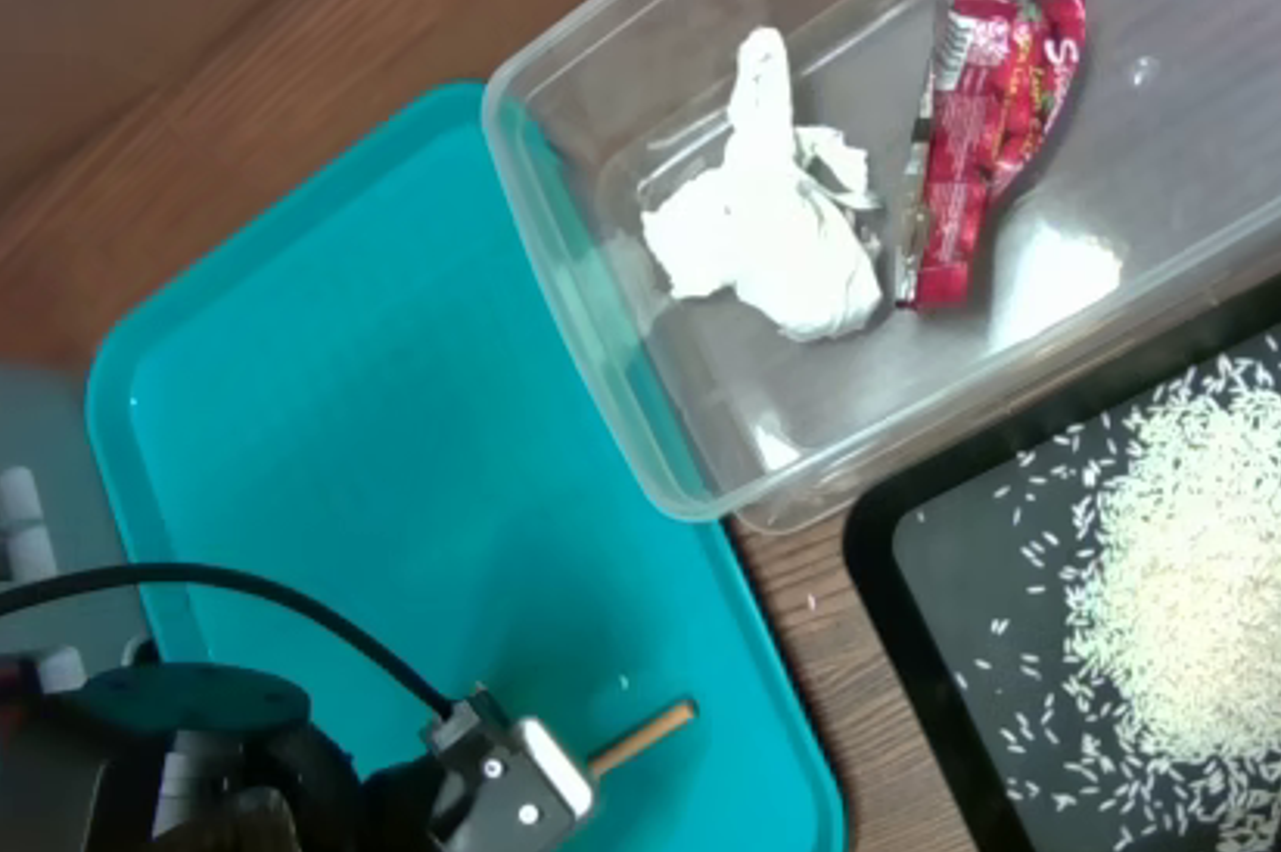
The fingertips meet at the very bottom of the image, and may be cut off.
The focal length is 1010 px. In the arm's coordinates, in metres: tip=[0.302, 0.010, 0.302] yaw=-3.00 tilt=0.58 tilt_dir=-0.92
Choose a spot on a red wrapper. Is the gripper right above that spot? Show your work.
Red wrapper: at (1012, 41)
Where the gripper would land: (1024, 621)
Offset right in the image ~ 0.000 m
Offset up in the image ~ 0.218 m
Image right, in the arm's axes = (cos(yaw), sin(yaw)) = (cos(-3.00), sin(-3.00)) = (-0.990, -0.141)
Image up, in the arm's axes = (-sin(yaw), cos(yaw)) = (0.141, -0.990)
Move = offset right * image right + offset up * image up = 0.000 * (-0.990, -0.141) + 0.218 * (0.141, -0.990) = (0.031, -0.216) m
Target = tip + move = (0.302, 0.010) + (0.031, -0.216) = (0.333, -0.206) m
Distance to move = sqrt(0.031**2 + (-0.216)**2) = 0.218 m
Lined up (within 0.02 m)? 0.218 >= 0.02, so no
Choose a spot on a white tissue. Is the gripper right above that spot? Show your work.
White tissue: at (747, 231)
Where the gripper would land: (1024, 621)
Offset right in the image ~ -0.101 m
Offset up in the image ~ 0.151 m
Image right, in the arm's axes = (cos(yaw), sin(yaw)) = (cos(-3.00), sin(-3.00)) = (-0.990, -0.141)
Image up, in the arm's axes = (-sin(yaw), cos(yaw)) = (0.141, -0.990)
Move = offset right * image right + offset up * image up = -0.101 * (-0.990, -0.141) + 0.151 * (0.141, -0.990) = (0.121, -0.135) m
Target = tip + move = (0.302, 0.010) + (0.121, -0.135) = (0.423, -0.125) m
Distance to move = sqrt(0.121**2 + (-0.135)**2) = 0.181 m
Lined up (within 0.02 m)? 0.181 >= 0.02, so no
